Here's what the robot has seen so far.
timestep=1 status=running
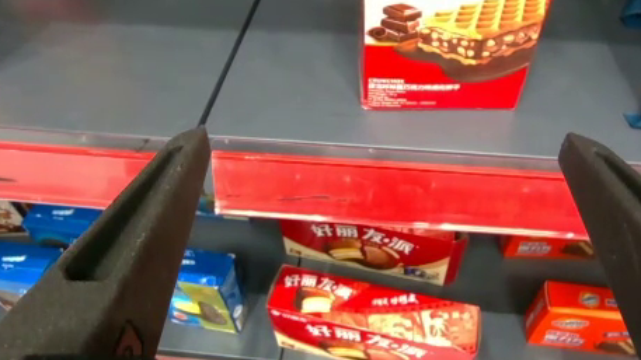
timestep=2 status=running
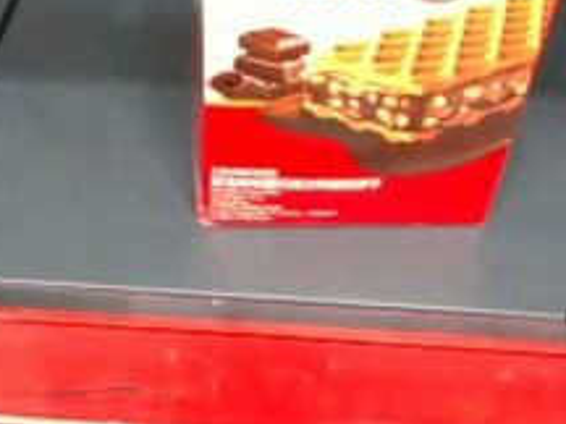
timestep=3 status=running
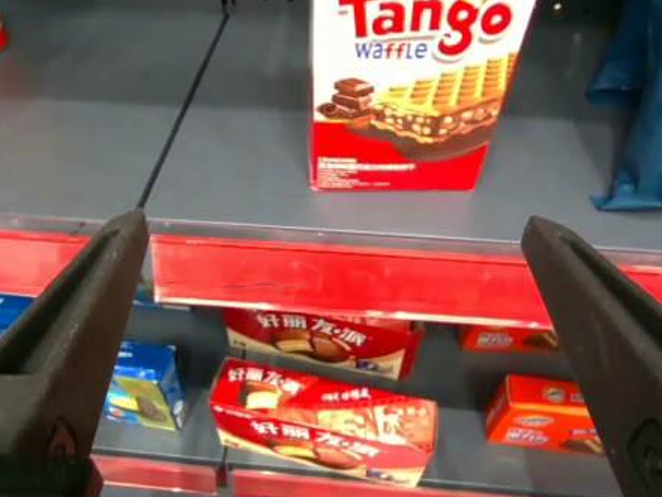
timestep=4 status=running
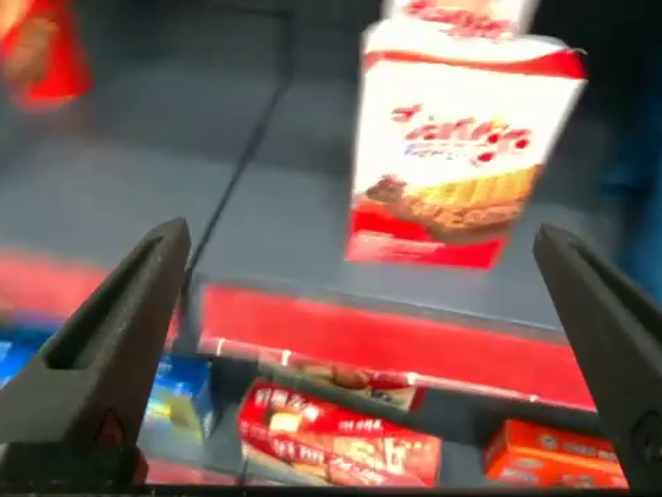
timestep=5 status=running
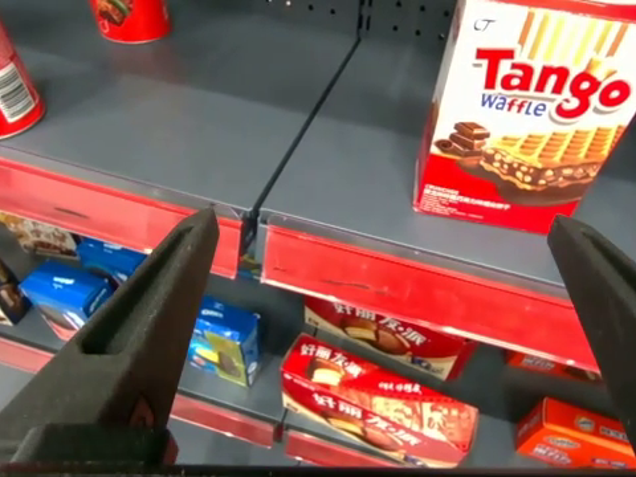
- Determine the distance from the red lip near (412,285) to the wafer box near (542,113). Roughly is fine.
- 13 centimetres
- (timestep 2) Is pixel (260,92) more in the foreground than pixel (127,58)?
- yes
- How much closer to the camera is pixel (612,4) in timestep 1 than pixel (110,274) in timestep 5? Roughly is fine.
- 27 centimetres
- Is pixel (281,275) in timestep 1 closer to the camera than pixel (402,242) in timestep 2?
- no
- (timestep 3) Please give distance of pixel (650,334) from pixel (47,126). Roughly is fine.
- 38 centimetres
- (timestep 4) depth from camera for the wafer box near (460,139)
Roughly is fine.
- 24 centimetres
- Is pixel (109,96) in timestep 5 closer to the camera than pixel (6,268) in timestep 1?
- yes
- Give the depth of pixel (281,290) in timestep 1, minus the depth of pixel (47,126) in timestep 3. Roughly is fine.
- 21 centimetres
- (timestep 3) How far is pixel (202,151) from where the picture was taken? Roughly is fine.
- 33 centimetres
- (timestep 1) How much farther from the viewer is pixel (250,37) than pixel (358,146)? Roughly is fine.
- 8 centimetres
